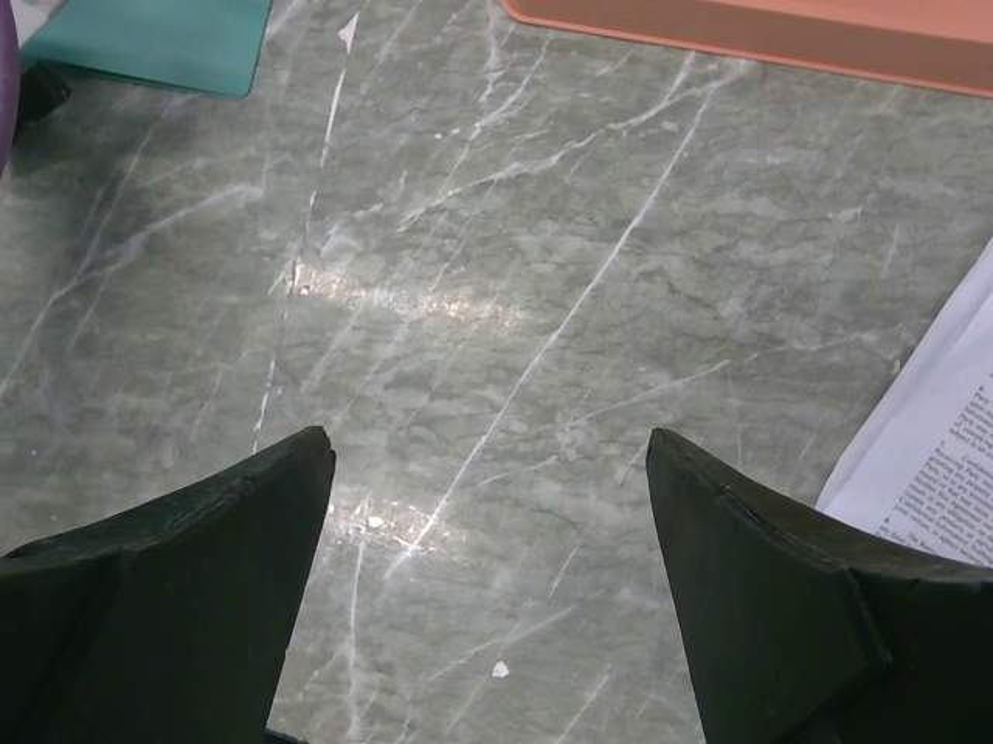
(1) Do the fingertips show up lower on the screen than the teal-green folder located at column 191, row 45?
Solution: yes
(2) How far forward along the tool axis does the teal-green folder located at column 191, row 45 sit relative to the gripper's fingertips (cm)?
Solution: 32.3
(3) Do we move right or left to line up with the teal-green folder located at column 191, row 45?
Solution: left
